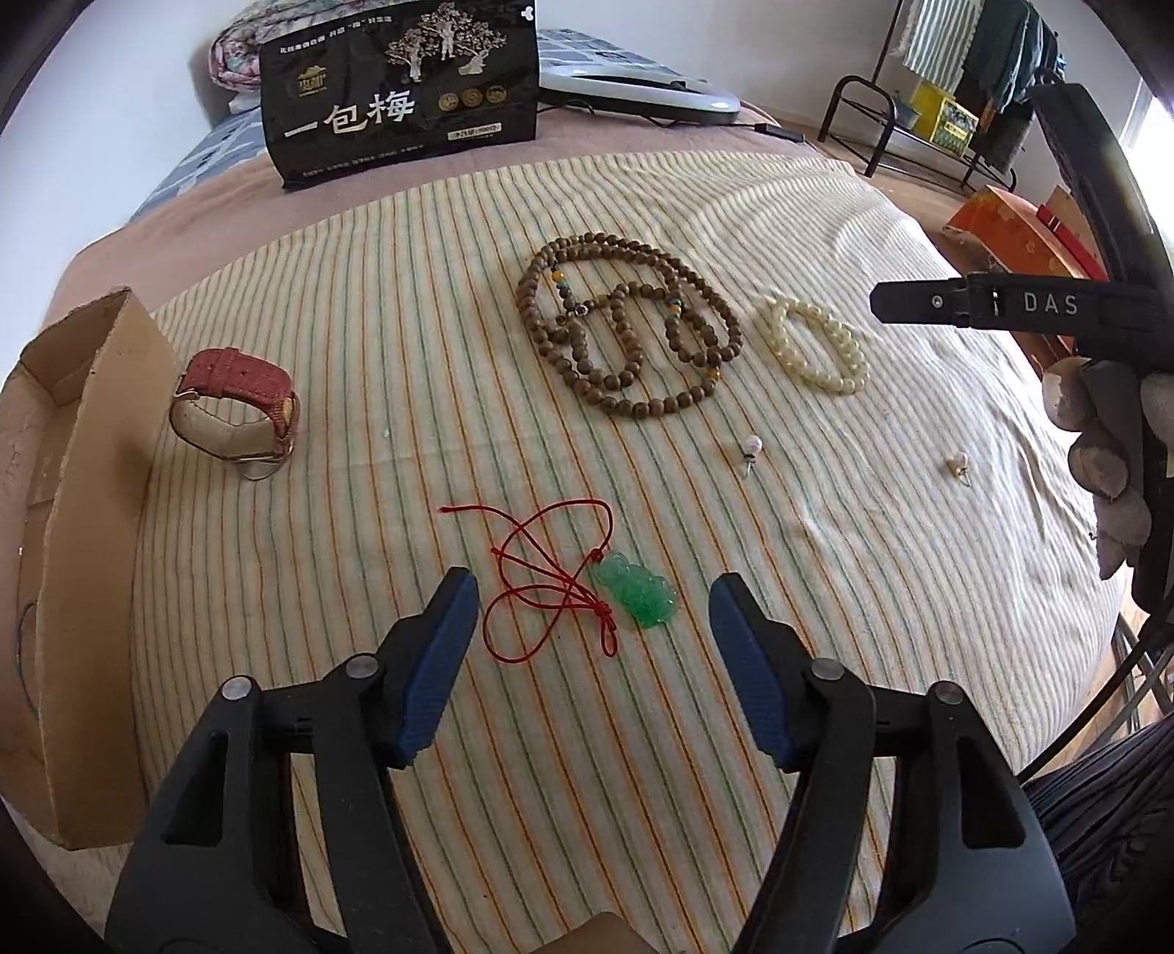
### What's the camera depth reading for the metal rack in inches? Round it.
Around 47 in.

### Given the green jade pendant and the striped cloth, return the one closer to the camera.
The green jade pendant.

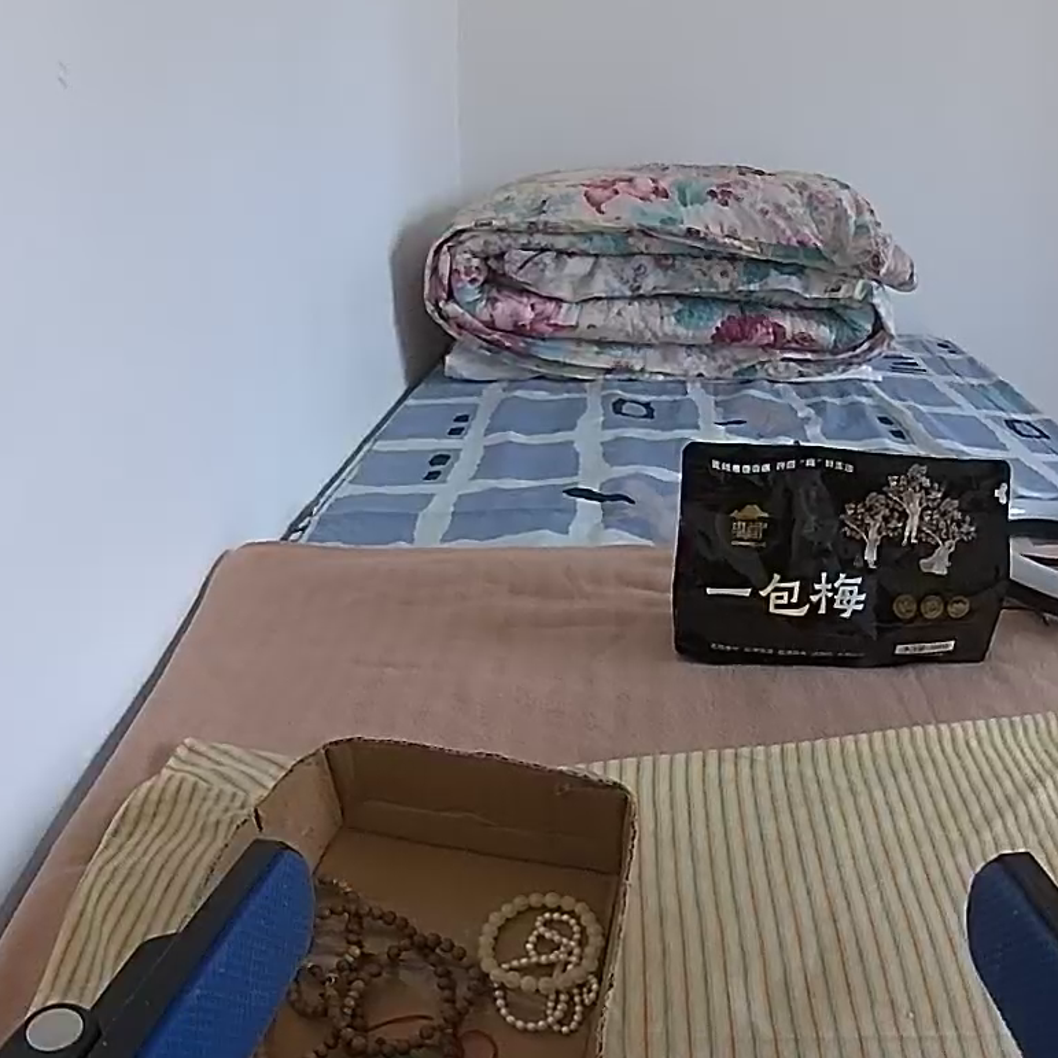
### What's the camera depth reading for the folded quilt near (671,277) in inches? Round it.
Around 47 in.

